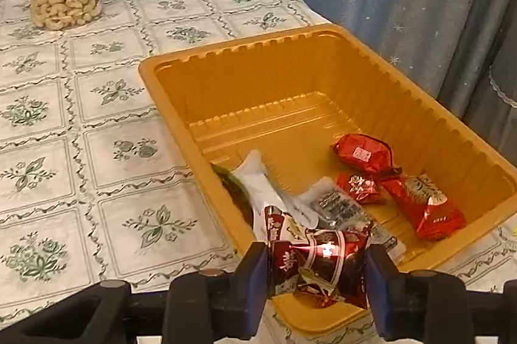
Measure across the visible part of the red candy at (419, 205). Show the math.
True size ≈ 3.3 cm
Edges: (405, 216), (440, 191)
Size in pixels = √((440 - 405)² + (216 - 191)²) = 43 px
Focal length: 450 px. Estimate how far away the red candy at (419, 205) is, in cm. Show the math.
Depth = focal length × true size / size in pixels = 450 × 3.3 / 43 = 34.5 cm
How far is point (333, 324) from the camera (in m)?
0.21
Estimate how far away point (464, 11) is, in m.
1.28
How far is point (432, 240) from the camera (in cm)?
33.7
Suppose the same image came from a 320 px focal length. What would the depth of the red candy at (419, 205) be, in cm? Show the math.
Depth = focal length × true size / size in pixels = 320 × 3.3 / 43 = 24.6 cm
